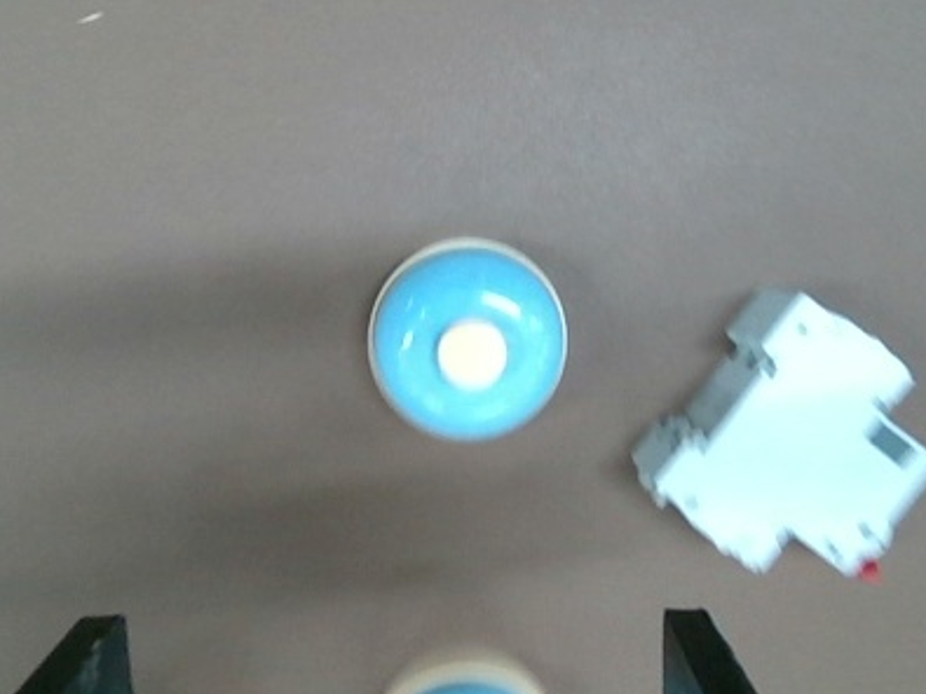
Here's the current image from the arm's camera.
Q: Is the white breaker found on the right side of the jaws from the camera's view?
A: yep
Q: What is the remaining forward travel for the fingers to reach the white breaker?
A: roughly 4.2 in
